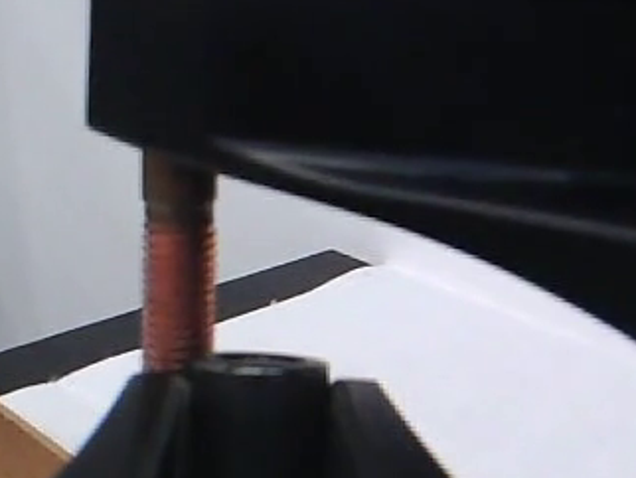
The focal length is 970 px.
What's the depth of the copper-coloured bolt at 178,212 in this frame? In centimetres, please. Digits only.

11.7

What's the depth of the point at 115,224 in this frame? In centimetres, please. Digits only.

116.1

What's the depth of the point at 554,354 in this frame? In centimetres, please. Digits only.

78.6

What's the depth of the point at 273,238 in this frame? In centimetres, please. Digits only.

101.3

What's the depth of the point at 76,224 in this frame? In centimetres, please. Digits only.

120.6

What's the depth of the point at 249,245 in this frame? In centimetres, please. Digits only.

103.6

